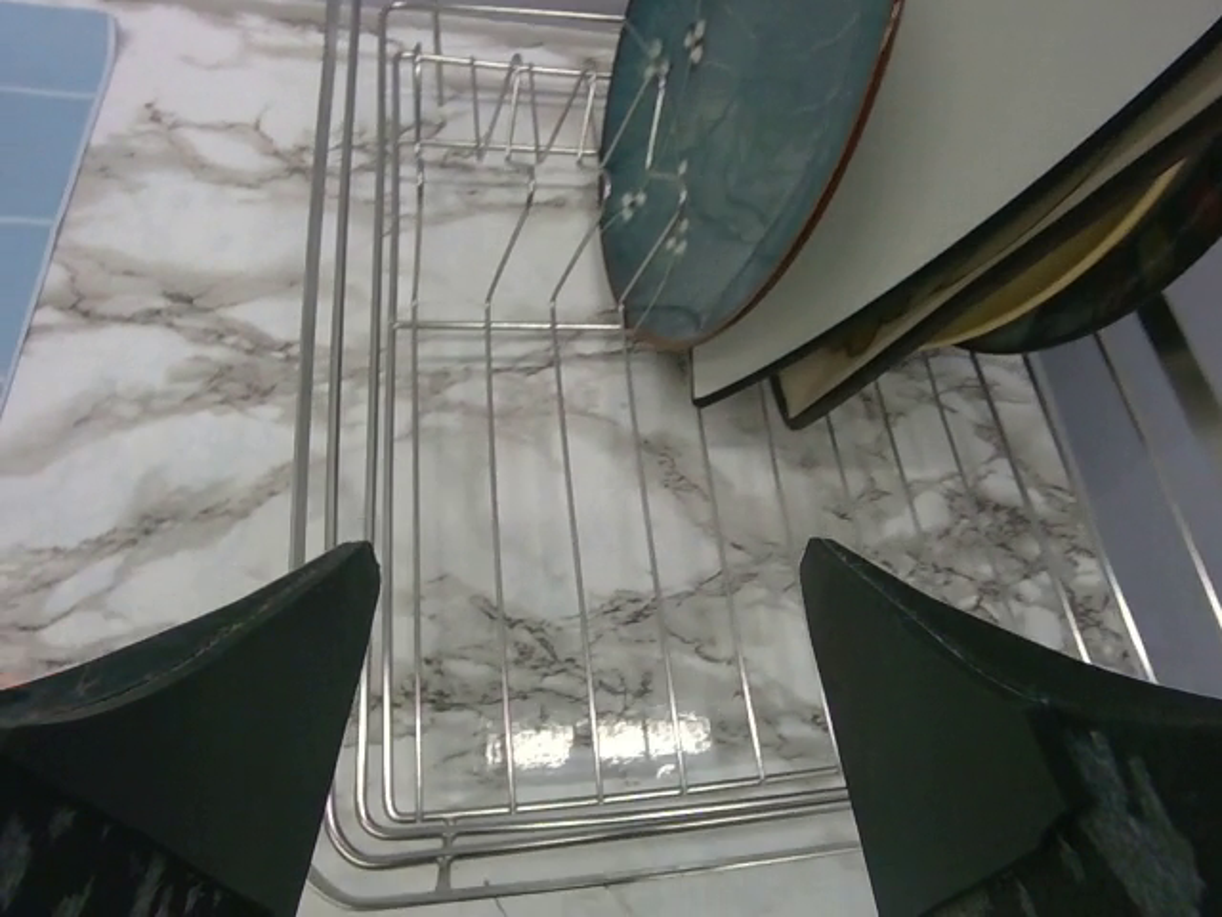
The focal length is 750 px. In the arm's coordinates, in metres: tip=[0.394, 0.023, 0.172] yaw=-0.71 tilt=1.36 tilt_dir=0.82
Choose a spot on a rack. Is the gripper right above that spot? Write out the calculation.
Rack: at (587, 711)
Going straight down, the gripper lands at: (539, 705)
Gap right in the image ≈ 0.018 m
Gap up in the image ≈ -0.003 m
Image right, in the arm's axes = (cos(yaw), sin(yaw)) = (cos(-0.71), sin(-0.71)) = (0.758, -0.652)
Image up, in the arm's axes = (-sin(yaw), cos(yaw)) = (0.652, 0.758)
Move = gap right * image right + gap up * image up = 0.018 * (0.758, -0.652) + (-0.003) * (0.652, 0.758) = (0.012, -0.014) m
Goal = tip + move = (0.394, 0.023) + (0.012, -0.014) = (0.406, 0.009) m
Length of the move = sqrt(0.012^2 + (-0.014)^2) = 0.018 m
Lined up (within 0.02 m)? 0.018 < 0.02, so yes
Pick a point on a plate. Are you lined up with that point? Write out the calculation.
Plate: at (739, 100)
Going straight down, the gripper lands at: (539, 705)
Gap right in the image ≈ 0.062 m
Gap up in the image ≈ 0.198 m
Image right, in the arm's axes = (cos(yaw), sin(yaw)) = (cos(-0.71), sin(-0.71)) = (0.758, -0.652)
Image up, in the arm's axes = (-sin(yaw), cos(yaw)) = (0.652, 0.758)
Move = gap right * image right + gap up * image up = 0.062 * (0.758, -0.652) + 0.198 * (0.652, 0.758) = (0.176, 0.110) m
Goal = tip + move = (0.394, 0.023) + (0.176, 0.110) = (0.570, 0.133) m
Length of the move = sqrt(0.176^2 + 0.110^2) = 0.208 m
Lined up (within 0.02 m)? 0.208 >= 0.02, so no
